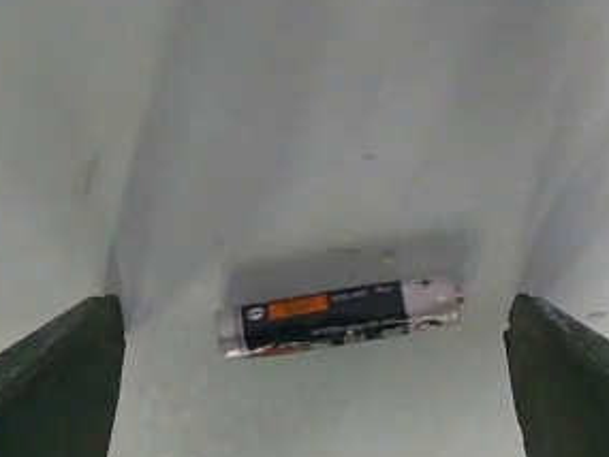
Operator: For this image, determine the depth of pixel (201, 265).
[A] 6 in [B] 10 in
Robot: A
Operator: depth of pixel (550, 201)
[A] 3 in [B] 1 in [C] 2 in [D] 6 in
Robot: D
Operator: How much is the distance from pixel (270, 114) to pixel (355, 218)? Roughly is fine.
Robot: 1 in
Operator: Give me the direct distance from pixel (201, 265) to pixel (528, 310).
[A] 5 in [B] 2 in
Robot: B
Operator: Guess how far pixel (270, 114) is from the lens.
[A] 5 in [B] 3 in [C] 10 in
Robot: A
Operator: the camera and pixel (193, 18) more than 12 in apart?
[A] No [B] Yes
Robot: A
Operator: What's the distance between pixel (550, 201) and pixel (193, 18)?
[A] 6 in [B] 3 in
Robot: B
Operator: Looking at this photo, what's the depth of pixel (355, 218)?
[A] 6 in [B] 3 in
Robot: A
